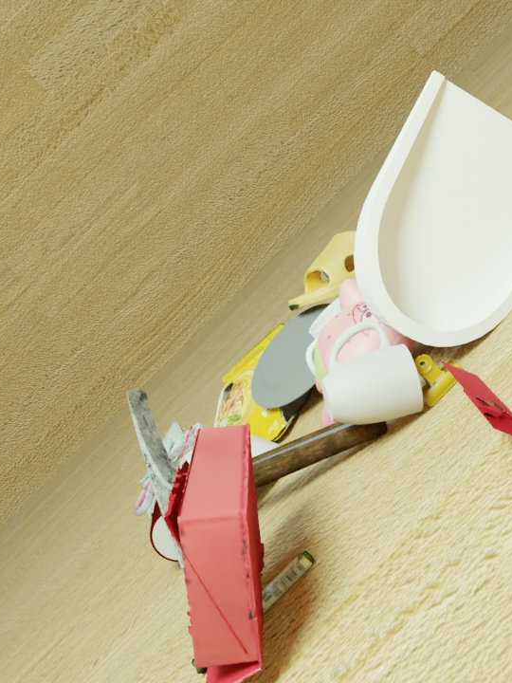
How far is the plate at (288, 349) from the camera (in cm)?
122.5
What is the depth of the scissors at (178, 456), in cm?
119.7
